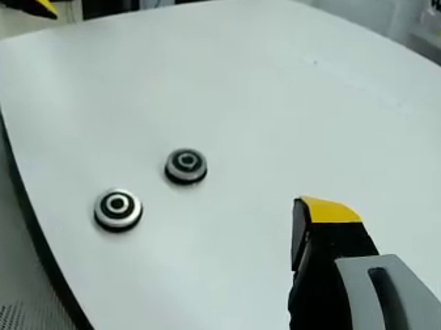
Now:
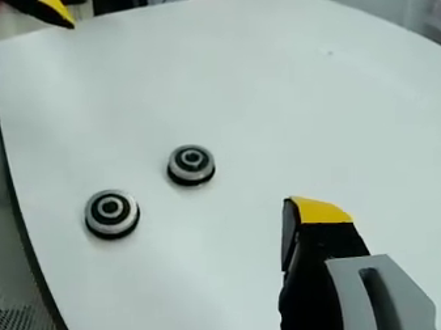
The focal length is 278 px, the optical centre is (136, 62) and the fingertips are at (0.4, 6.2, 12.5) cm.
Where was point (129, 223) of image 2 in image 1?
[134, 218]
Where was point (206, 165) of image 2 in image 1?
[199, 167]
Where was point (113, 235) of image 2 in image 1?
[120, 228]
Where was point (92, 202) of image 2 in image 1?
[100, 198]
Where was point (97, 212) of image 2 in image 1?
[105, 208]
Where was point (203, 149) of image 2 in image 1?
[197, 153]
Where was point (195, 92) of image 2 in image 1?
[188, 98]
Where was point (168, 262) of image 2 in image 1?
[169, 253]
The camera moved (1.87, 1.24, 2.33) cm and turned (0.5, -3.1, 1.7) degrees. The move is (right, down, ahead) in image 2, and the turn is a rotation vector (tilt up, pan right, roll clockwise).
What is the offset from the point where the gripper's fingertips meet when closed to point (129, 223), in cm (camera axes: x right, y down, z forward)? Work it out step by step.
In image 1: (134, 218)
Lens distortion: large, but it has little effect on this depth
Corrected for the turn = (134, 218) rotated by (-0.5, 3.1, -1.7) degrees = (154, 221)
Parallax in x = 154 - 129 = 25 px
Pixels from centre = 154 - 136 = 18 px
Depth = (focal length · move right - pixels from centre · move ahead) / parallax = (278 · 1.87 - 18 · 2.33) / 25 = (519.86 - 41.94) / 25 = 477.92 / 25 = 19.1 cm
Right of the camera ≈ -0.5 cm
Down from the camera ≈ 12.5 cm
From the fingertips = (right, down, depth) - fingertips = (-0.5, 12.5, 19.1) - (0.4, 6.2, 12.5) = (-0.9, 6.3, 6.6) cm
Between the fingers? no
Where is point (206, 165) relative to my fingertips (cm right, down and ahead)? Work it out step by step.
In image 1: (199, 167)
Lens distortion: too large to triangulate
Depth ≈ 23.0 cm
Right of the camera ≈ 6.2 cm
Down from the camera ≈ 9.2 cm
From the fingertips = (right, down, depth) - fingertips = (6.2, 9.2, 23.0) - (0.4, 6.2, 12.5) = (5.8, 3.0, 10.5) cm
Between the fingers? no
